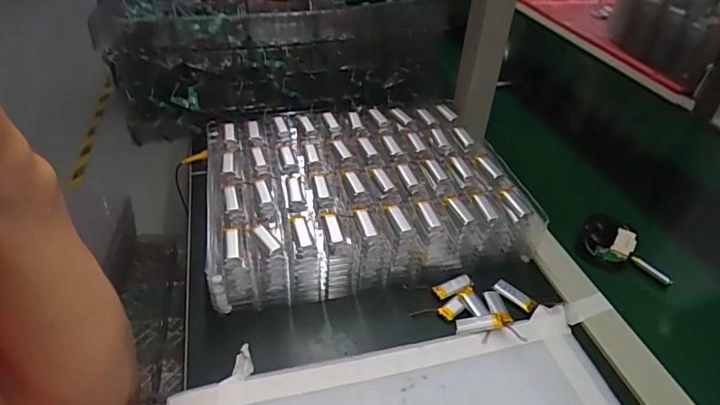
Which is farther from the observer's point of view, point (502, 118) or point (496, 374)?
point (502, 118)

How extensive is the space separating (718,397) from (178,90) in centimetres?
154.2

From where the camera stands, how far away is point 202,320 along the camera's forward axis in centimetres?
43.0

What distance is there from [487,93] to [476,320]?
290mm

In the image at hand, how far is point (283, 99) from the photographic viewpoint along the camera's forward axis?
66.5cm

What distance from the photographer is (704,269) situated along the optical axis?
1.084 m

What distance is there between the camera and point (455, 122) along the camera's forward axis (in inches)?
23.69

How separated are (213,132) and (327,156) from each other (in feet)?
0.494

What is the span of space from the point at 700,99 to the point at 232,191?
77.4 centimetres

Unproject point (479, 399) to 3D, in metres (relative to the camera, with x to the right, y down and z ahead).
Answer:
(0.093, 0.153, 0.365)

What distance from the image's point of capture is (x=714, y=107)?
74.9 centimetres

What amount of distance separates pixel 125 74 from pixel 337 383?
0.475 meters

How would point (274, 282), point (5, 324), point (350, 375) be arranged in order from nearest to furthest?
point (5, 324), point (350, 375), point (274, 282)

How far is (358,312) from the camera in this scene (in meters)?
0.439

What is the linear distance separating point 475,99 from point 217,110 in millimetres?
346

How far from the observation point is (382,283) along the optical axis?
0.456m

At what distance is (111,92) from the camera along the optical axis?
23.66 inches

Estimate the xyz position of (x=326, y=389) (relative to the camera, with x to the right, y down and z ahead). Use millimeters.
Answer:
(-26, 146, 367)

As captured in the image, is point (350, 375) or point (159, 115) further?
point (159, 115)

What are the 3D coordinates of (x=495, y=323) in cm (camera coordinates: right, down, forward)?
(11.9, 10.6, 41.3)

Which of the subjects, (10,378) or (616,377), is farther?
(616,377)

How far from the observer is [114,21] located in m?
0.620

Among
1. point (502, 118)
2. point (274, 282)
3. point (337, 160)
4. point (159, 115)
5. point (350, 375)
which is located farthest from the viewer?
point (502, 118)
